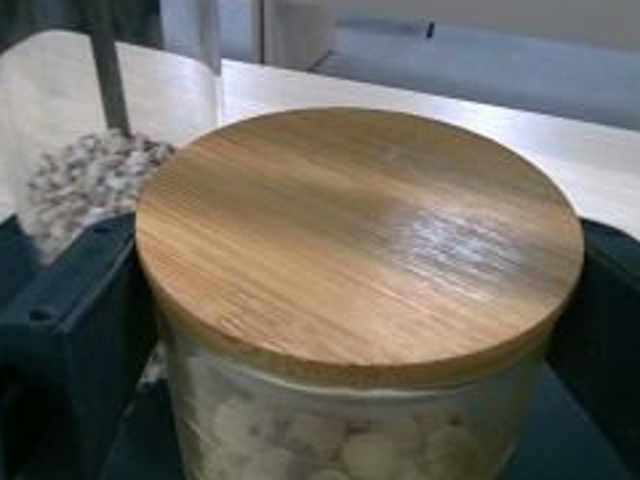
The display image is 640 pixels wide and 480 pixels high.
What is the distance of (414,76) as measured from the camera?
2.139m

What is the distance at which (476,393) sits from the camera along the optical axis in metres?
0.072

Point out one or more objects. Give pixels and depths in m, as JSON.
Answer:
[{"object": "bamboo lid", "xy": [358, 241], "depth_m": 0.082}]

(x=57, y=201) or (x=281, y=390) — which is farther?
(x=57, y=201)

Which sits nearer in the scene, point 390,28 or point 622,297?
point 622,297

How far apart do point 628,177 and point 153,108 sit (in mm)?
328

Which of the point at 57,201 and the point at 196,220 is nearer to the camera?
the point at 196,220

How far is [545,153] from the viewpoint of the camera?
38.8 cm

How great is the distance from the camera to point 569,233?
0.279ft

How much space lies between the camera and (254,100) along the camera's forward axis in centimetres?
43.2

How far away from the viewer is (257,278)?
0.076 metres

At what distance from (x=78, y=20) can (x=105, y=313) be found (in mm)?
73

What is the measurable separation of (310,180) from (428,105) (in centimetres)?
36.8

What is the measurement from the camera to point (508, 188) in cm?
9.4

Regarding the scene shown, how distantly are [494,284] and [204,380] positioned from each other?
40mm

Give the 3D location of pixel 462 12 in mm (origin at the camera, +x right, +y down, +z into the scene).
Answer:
(395, -635, 1594)

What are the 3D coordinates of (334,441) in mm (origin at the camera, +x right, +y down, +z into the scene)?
(2, 25, 73)

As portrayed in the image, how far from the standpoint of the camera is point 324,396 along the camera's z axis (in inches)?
2.71
